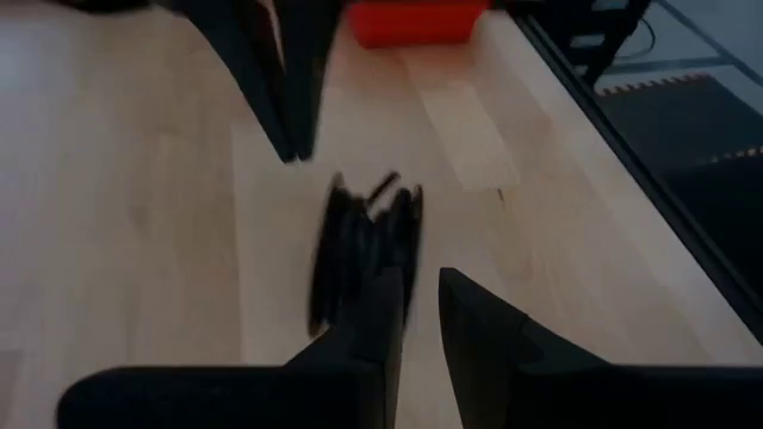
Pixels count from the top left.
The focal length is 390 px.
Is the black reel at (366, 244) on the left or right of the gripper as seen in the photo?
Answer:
left
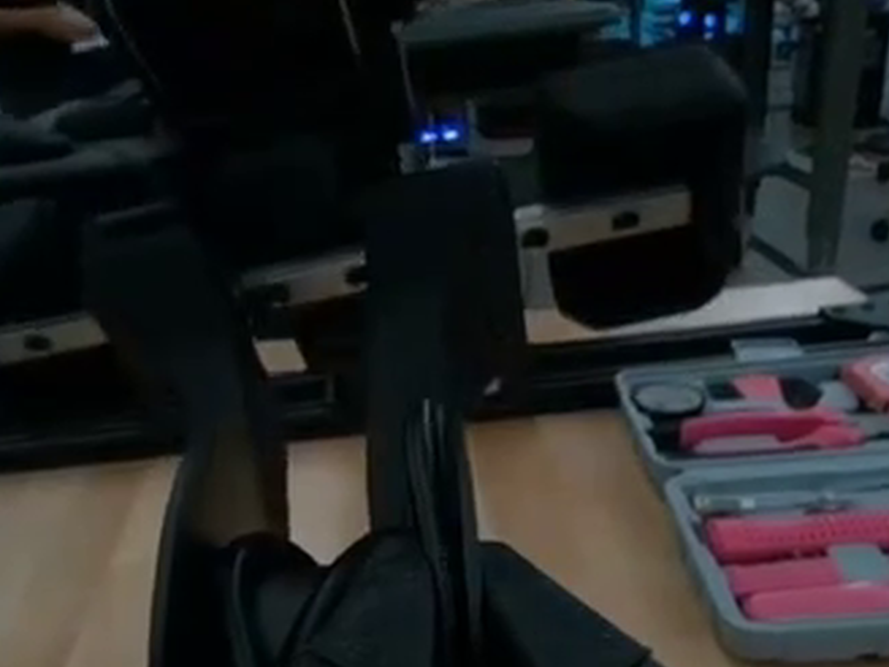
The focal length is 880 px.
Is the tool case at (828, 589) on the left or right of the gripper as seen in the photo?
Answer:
right
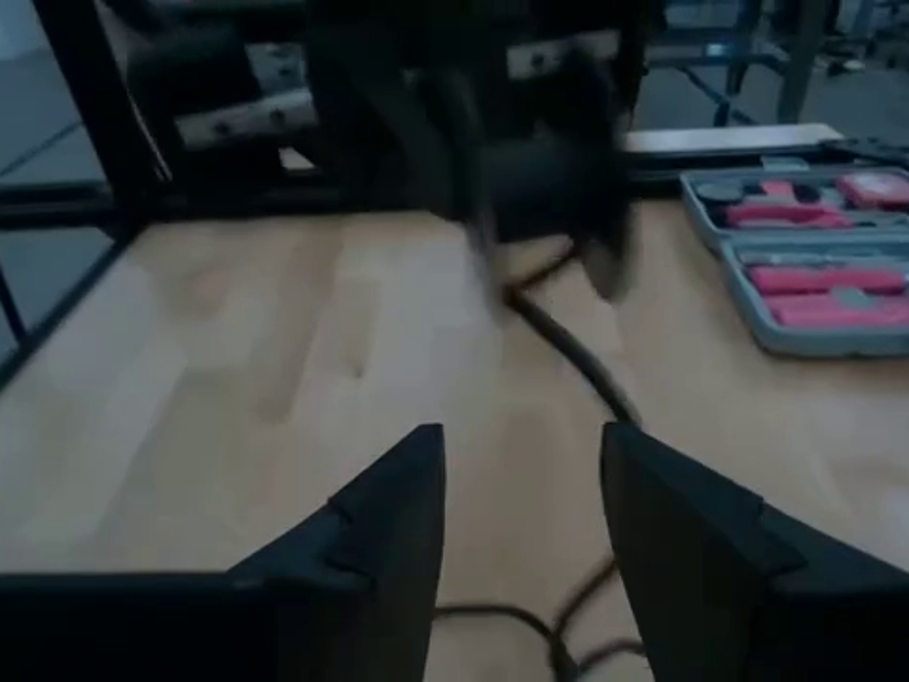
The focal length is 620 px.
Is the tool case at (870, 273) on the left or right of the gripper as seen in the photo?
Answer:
right
